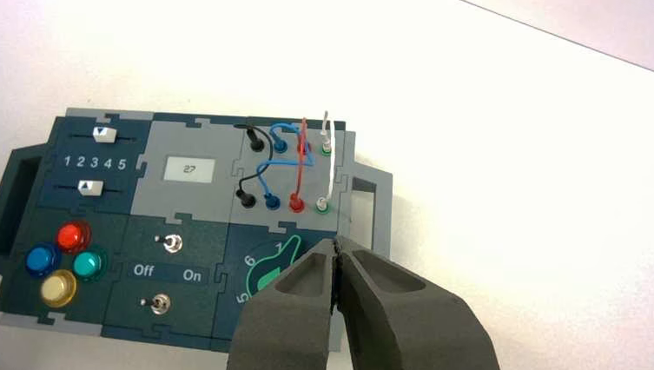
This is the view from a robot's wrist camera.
Q: Which is nearest the camera out of pixel (544,185) and pixel (125,265)?
A: Pixel (125,265).
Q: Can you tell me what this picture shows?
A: A dark gripper reaches over a gray and dark teal control panel with buttons, sliders, switches, a dial, a small display and colored wires, all resting on a white surface.
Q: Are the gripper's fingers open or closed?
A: The gripper's fingers are closed, with their tips together.
Q: What's the range from the camera to pixel (60,214)?
A: 345 mm.
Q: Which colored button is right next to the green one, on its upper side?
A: The red button is just above the green one.
Q: How far from the camera would you say the small display @ (189,169) is?
A: 354 mm.
